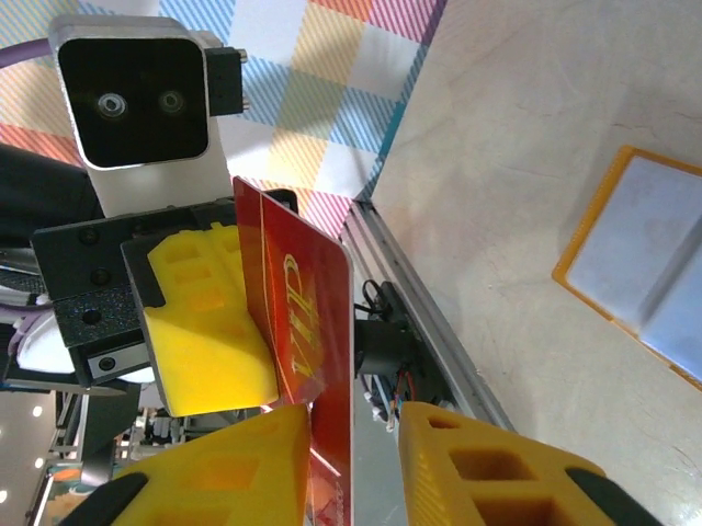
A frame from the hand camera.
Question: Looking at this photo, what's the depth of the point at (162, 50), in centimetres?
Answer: Roughly 13.4 cm

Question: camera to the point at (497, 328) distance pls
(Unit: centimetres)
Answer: Roughly 38.2 cm

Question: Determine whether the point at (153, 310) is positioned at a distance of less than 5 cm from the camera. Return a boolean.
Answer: False

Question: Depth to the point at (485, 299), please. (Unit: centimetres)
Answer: Roughly 40.2 cm

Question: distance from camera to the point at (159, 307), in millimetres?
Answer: Roughly 116 mm

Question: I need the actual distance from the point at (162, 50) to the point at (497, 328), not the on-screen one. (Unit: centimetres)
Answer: Roughly 33.7 cm

